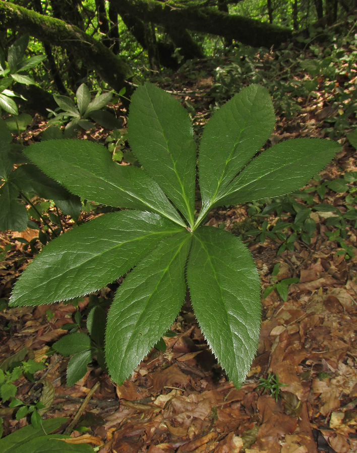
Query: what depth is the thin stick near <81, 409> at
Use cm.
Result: 43.7 centimetres
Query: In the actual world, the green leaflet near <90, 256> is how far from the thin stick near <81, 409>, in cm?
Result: 24.9 centimetres
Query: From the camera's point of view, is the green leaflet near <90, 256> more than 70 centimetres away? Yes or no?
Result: no
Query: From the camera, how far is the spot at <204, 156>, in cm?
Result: 31.4 centimetres
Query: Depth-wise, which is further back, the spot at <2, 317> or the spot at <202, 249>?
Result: the spot at <2, 317>
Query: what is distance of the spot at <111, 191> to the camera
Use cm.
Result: 30.2 centimetres
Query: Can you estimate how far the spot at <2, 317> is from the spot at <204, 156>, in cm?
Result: 41.2 centimetres
